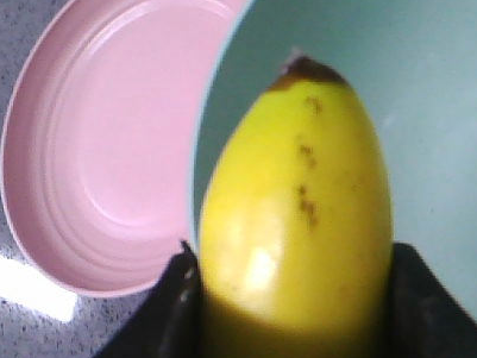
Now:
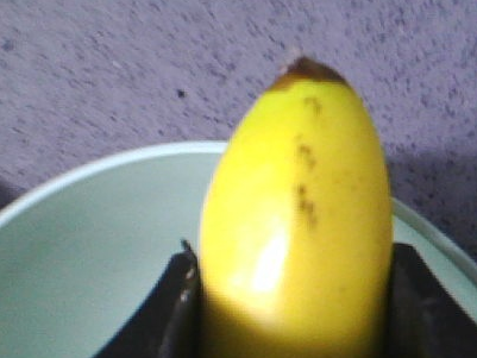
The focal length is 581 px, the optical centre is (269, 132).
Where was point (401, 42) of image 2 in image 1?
out of view
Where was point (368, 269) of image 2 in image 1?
moved
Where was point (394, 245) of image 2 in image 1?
on the gripper
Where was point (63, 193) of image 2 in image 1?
out of view
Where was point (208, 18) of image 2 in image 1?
out of view
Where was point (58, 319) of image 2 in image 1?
[350, 31]
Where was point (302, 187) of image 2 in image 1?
moved
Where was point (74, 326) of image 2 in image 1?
[361, 40]
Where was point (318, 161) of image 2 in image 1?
moved
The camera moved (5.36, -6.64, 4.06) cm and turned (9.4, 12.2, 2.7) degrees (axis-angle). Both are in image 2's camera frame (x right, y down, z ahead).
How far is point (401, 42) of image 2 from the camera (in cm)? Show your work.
In image 1: out of view, so can't triangulate
Depth ≈ 27.0 cm
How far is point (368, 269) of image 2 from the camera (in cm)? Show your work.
In image 1: it moved, so can't triangulate
Depth ≈ 9.2 cm
